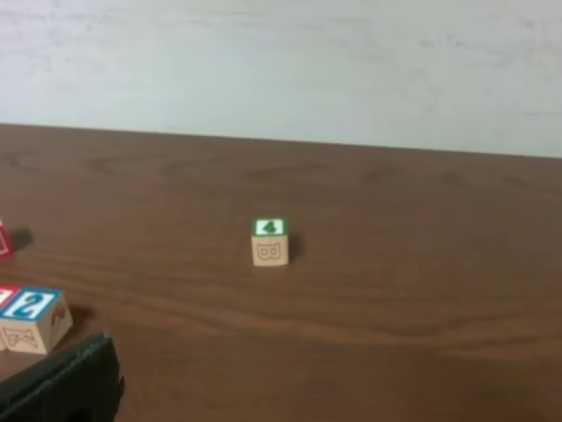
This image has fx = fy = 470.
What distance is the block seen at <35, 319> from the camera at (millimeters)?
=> 290 mm from the camera.
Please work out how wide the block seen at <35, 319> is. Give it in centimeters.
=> Maybe 4.7 cm.
